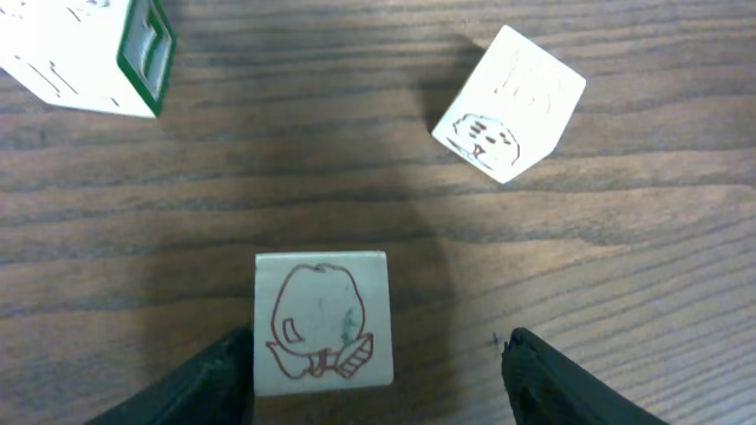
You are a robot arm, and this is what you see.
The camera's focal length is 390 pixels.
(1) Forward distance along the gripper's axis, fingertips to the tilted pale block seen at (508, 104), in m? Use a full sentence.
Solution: The gripper's remaining advance to be level with the tilted pale block seen at (508, 104) is 0.040 meters.
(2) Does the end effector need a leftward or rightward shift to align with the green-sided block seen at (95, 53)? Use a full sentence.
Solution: To reach the green-sided block seen at (95, 53), the hand has to go left.
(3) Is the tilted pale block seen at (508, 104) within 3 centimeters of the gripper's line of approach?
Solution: Nope.
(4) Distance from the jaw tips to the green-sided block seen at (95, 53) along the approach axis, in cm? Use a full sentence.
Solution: Ignoring sideways offset, the green-sided block seen at (95, 53) is ahead of the fingertips along the gripper's axis by 2.7 centimeters.
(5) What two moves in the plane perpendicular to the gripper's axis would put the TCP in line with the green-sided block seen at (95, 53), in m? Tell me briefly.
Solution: You'd move 0.068 meters to the left and 0.067 meters up.
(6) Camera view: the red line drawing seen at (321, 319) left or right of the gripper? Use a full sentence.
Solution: Relative to my fingers, the red line drawing seen at (321, 319) is on my left.
